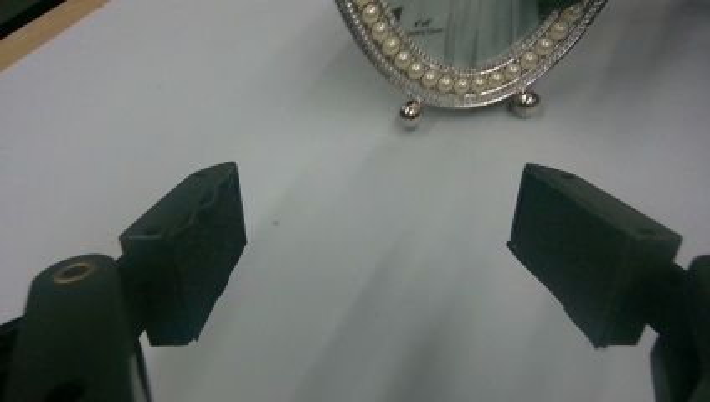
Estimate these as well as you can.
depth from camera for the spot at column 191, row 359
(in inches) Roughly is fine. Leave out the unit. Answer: 5
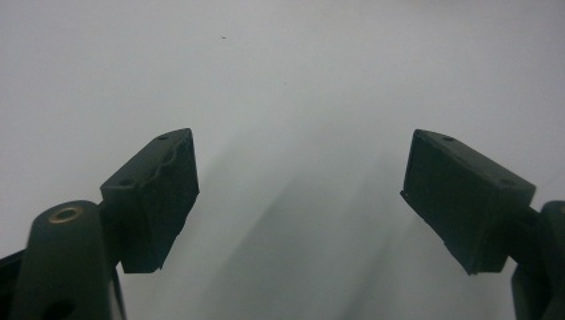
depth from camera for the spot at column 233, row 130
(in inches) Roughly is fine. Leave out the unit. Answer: 6
